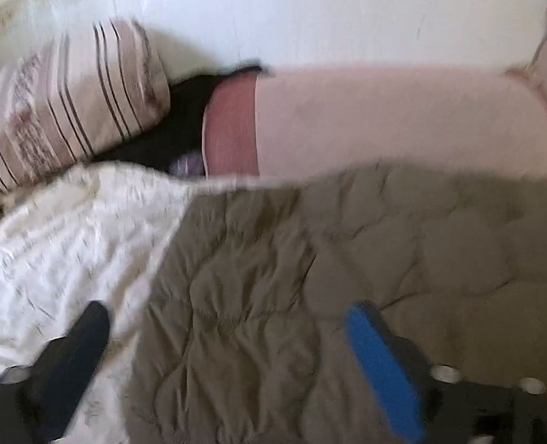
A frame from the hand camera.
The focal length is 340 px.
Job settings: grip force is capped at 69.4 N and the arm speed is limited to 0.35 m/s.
depth from camera for the folded grey-brown quilted jacket at 343,285
[m]
0.249
Does the striped pillow at 31,132 or the white floral bed sheet at 26,301 sit farther from the camera?
striped pillow
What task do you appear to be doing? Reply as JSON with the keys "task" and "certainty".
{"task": "handling or folding a quilted fabric item", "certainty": "moderate"}
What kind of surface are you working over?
What looks like a bed with a patterned sheet
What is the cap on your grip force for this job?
69.4 N
what is distance of the spot at 76,139 to the camera
[m]
0.519
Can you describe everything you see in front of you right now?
A grey-brown quilted item lies across a white patterned sheet, with my dark and blue gripper fingers at the bottom of the view. Behind it are a long pink cushion, a striped pillow on the left and something black between them. A pale wall is in the background.
